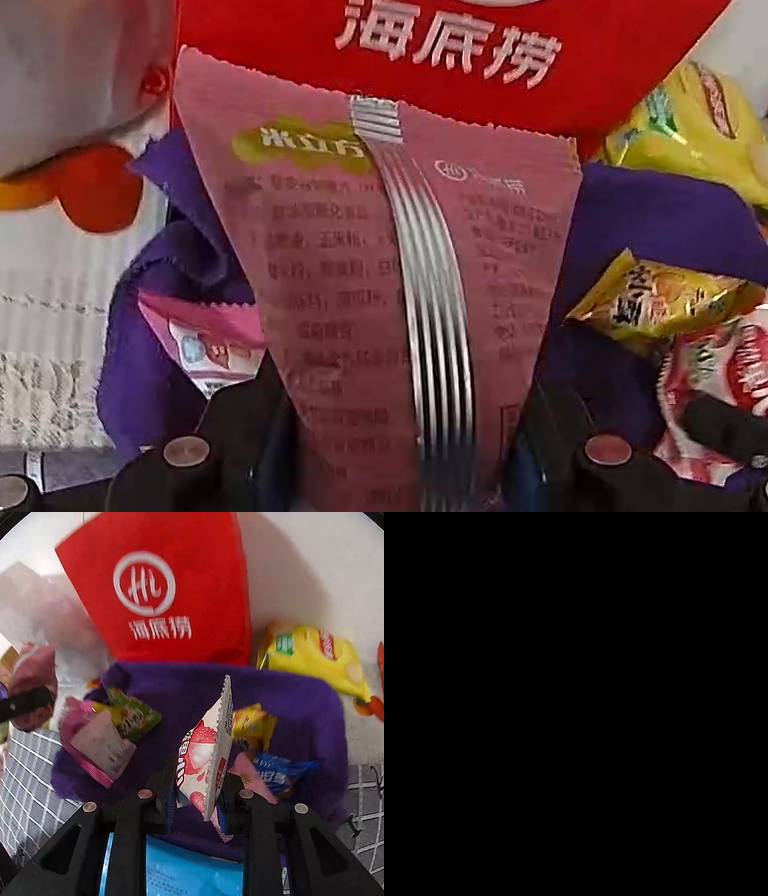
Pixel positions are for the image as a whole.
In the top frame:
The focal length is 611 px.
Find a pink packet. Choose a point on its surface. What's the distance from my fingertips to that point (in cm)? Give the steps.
Where the fingertips would meet: at (392, 339), depth ≈ 13.1 cm
Pink packet: at (376, 286), depth ≈ 8.2 cm
Ahead = object depth - fingertip depth = 8.2 - 13.1 = -4.9 cm
Right of the fingertips ≈ -0.2 cm
Down from the fingertips ≈ -2.0 cm
Total distance = √(ahead² + right² + down²) = √((-4.9)² + (-0.2)² + (-2.0)²) = 5.3 cm
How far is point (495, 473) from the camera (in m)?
0.09
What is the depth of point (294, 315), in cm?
8.1
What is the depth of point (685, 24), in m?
0.24
